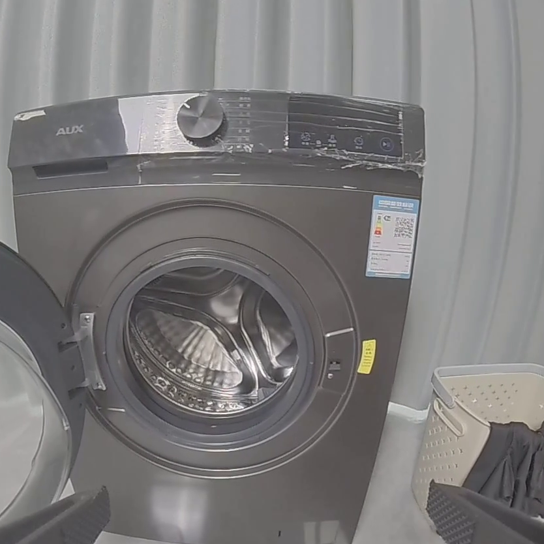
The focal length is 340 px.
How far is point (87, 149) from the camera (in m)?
0.393
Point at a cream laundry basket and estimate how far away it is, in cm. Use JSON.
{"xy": [477, 396], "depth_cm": 77.9}
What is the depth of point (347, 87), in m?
0.845
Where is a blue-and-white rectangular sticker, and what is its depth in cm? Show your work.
Position in the image: (394, 215)
Edge pixels: (388, 277), (396, 197)
Span in pixels = √((396 − 388)² + (277 − 197)²) = 80 px
True span ≈ 11.0 cm
Distance = focal length × true span ÷ span in pixels = 340 × 11.0 ÷ 80 = 46.8 cm
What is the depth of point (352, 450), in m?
0.552
